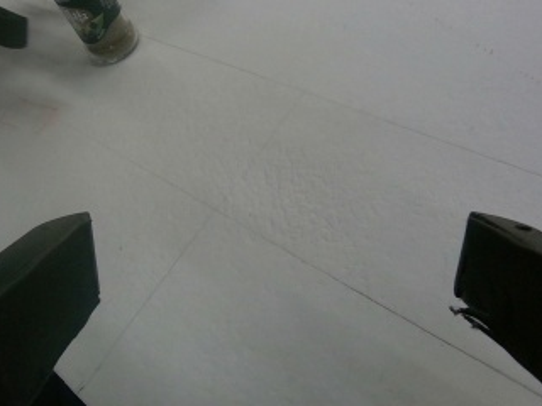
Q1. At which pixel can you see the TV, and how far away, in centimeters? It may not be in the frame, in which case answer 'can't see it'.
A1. can't see it

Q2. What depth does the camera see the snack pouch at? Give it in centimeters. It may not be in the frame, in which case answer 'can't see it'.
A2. can't see it

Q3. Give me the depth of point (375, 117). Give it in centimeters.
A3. approx. 21.3 cm

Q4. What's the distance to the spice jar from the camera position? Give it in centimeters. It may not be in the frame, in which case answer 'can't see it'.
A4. approx. 24.1 cm

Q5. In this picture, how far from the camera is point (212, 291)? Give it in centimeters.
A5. approx. 17.6 cm

